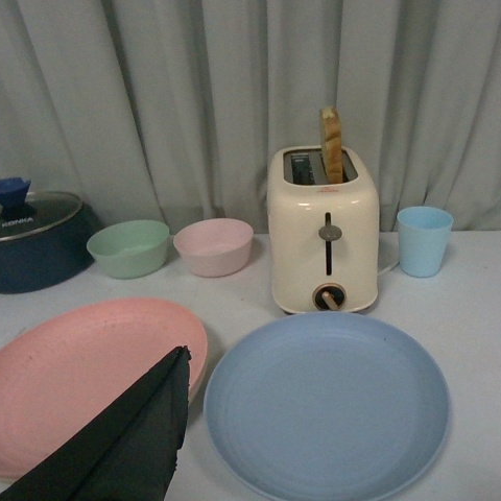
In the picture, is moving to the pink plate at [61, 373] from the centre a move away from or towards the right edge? away from
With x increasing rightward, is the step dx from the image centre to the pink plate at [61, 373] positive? no
